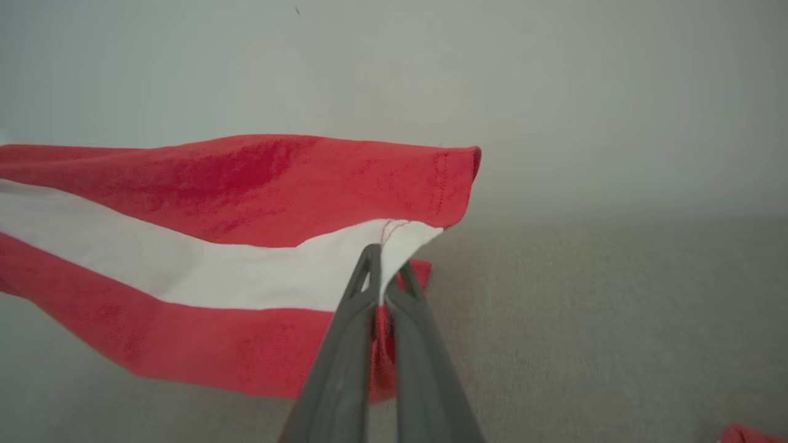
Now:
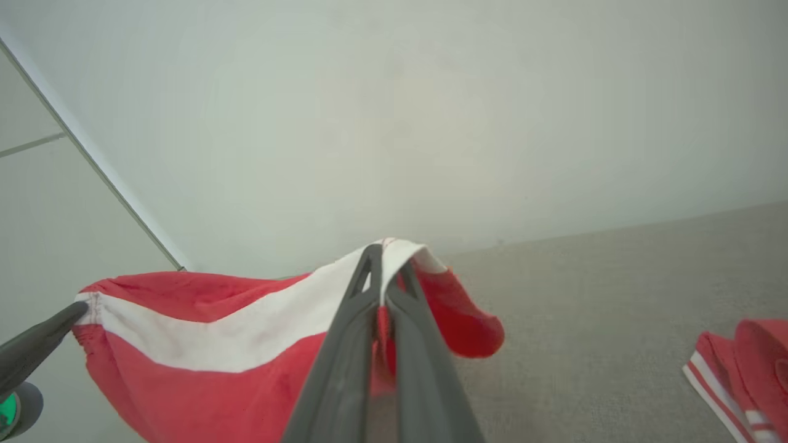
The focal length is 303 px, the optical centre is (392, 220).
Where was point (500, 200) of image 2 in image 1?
[473, 143]
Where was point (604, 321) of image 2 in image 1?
[617, 337]
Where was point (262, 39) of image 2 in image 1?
out of view
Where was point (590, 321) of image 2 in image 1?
[598, 335]
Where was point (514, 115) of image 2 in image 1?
[515, 30]
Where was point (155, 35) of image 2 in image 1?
out of view
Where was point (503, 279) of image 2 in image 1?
[482, 257]
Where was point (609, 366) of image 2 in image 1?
[627, 409]
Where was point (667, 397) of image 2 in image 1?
out of view
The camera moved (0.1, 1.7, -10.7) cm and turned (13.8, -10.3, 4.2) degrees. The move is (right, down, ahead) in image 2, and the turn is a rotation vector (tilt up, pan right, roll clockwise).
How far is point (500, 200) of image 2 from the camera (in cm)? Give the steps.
In image 1: (473, 143)
Lens distortion: small
With the camera's turn undone = (473, 143) rotated by (-13.8, 10.3, -4.2) degrees = (528, 207)
Shift in x = 528 - 500 = 28 px
Pixels from centre = 528 - 392 = 136 px
Depth = (focal length · move right - pixels from centre · move ahead) / shift = (303 · 0.1 - 136 · (-10.7)) / 28 = (30.3 - (-1455.2)) / 28 = 1485.5 / 28 = 53.1 cm
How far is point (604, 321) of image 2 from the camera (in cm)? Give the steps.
In image 1: (617, 337)
Lens distortion: small
With the camera's turn undone = (617, 337) rotated by (-13.8, 10.3, -4.2) degrees = (776, 440)
Shift in x = 776 - 604 = 172 px
Pixels from centre = 776 - 392 = 384 px
Depth = (focal length · move right - pixels from centre · move ahead) / shift = (303 · 0.1 - 384 · (-10.7)) / 172 = (30.3 - (-4108.8)) / 172 = 4139.1 / 172 = 24.1 cm
